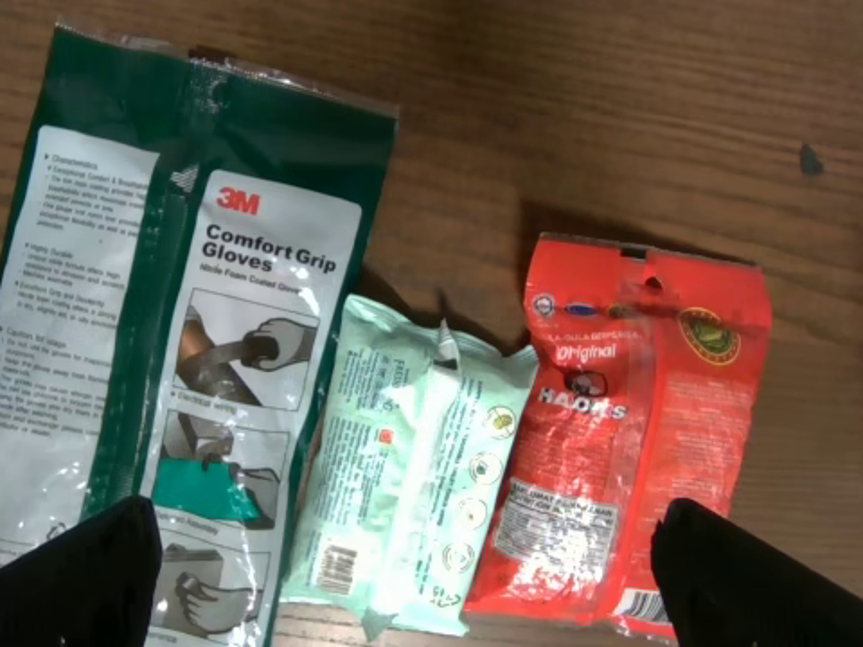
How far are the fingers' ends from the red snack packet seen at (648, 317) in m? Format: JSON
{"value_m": 0.173}

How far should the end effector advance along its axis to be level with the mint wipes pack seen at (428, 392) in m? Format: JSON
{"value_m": 0.118}

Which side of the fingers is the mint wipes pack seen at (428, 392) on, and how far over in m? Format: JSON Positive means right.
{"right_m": 0.010}

